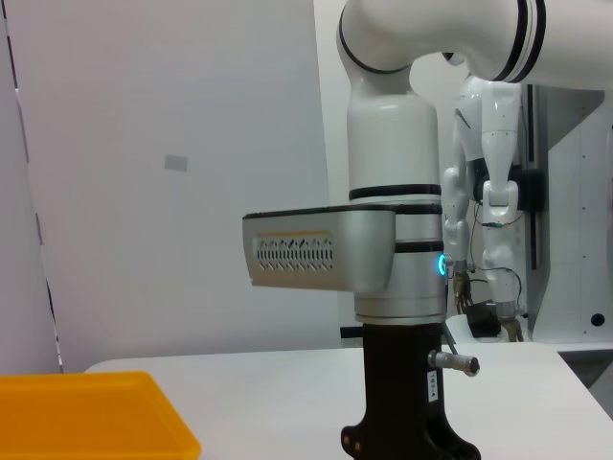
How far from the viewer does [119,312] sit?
0.833m

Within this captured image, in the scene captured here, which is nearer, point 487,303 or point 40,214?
point 40,214

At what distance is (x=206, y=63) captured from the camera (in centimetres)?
76.1

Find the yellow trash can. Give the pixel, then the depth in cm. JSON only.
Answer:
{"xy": [87, 413], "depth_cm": 43.5}

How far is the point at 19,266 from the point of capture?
758mm

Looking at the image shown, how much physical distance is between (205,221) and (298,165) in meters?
0.150

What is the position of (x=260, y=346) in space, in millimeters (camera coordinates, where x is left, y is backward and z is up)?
(57, -829, -162)

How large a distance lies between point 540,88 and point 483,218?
0.455 meters

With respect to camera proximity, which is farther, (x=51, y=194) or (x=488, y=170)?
(x=488, y=170)

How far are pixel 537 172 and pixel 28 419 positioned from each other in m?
1.805

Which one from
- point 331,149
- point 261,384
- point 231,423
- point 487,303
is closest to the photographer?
point 231,423

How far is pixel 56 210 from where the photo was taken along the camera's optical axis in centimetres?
81.1

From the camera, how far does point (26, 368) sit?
2.482 ft

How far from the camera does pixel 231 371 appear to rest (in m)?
0.736

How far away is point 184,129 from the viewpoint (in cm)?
78.0

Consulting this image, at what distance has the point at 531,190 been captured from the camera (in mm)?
1936

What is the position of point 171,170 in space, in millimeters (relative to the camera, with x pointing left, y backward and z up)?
(173, -791, 84)

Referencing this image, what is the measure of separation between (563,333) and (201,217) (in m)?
1.606
